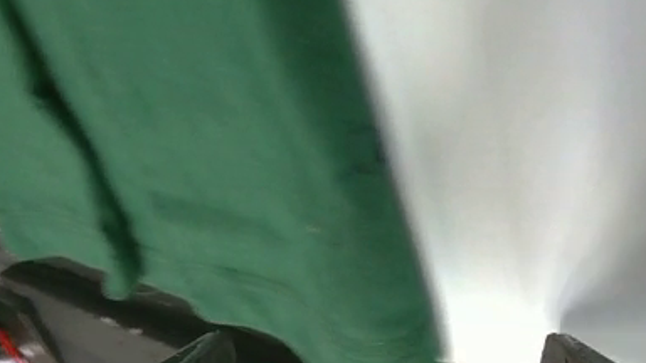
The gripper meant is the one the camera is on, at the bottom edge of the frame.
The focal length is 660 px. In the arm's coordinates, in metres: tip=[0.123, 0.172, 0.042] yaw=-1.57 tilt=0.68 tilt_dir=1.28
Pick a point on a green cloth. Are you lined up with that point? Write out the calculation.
Green cloth: pixel (125, 32)
Where the gripper would land, going straight down: (459, 278)
Error right in the picture ≈ -0.107 m
Error up in the picture ≈ 0.043 m
Picture right, in the arm's axes = (cos(yaw), sin(yaw)) = (cos(-1.57), sin(-1.57)) = (0.001, -1.000)
Picture up, in the arm's axes = (-sin(yaw), cos(yaw)) = (1.000, 0.001)
Move = error right × picture right + error up × picture up = -0.107 × (0.001, -1.000) + 0.043 × (1.000, 0.001) = (0.043, 0.107) m
New position = tip + move = (0.123, 0.172) + (0.043, 0.107) = (0.166, 0.279) m
Distance to move = √(0.043² + 0.107²) = 0.115 m
Lined up (within 0.02 m)? 0.115 ≥ 0.02, so no
